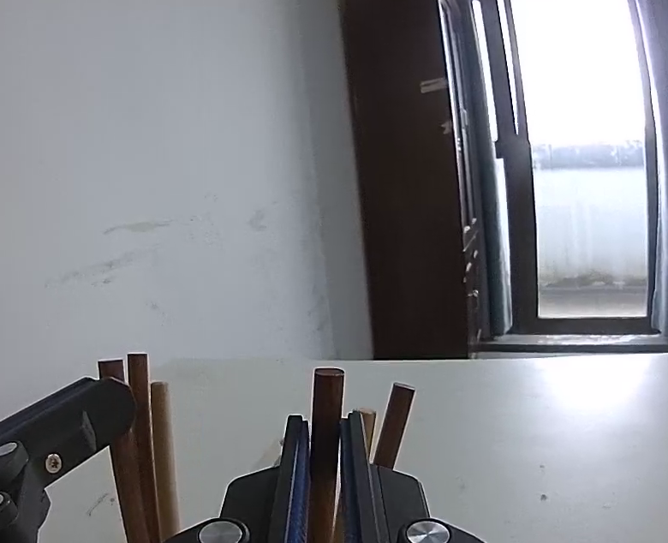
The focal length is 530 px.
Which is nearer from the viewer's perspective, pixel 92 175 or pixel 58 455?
pixel 58 455

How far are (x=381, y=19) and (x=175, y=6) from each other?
1099 millimetres

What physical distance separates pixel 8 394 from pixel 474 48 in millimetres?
2716

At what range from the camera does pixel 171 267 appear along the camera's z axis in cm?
103.9

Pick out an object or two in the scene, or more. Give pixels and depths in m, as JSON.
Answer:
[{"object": "round dark-brown wooden stick", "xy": [322, 522], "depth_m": 0.110}, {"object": "white table", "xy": [633, 436], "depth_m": 0.480}]

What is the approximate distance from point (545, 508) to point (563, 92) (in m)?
2.71

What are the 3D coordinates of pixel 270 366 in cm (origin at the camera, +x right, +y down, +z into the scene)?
(-10.3, 15.2, 83.9)

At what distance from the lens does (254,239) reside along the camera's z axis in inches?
53.35

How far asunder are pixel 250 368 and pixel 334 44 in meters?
1.50

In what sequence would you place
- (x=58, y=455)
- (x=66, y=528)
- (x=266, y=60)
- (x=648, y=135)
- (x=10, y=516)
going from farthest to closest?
(x=648, y=135), (x=266, y=60), (x=66, y=528), (x=58, y=455), (x=10, y=516)

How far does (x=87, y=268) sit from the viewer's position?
822mm

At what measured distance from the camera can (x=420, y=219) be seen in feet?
6.62

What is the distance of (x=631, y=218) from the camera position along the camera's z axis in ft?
8.42

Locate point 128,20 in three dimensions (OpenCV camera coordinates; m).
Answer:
(-0.406, -0.504, 0.909)

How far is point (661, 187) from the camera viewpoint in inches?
90.75

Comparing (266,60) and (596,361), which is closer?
(596,361)

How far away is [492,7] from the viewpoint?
8.634 ft

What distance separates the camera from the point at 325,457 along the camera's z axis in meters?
0.11
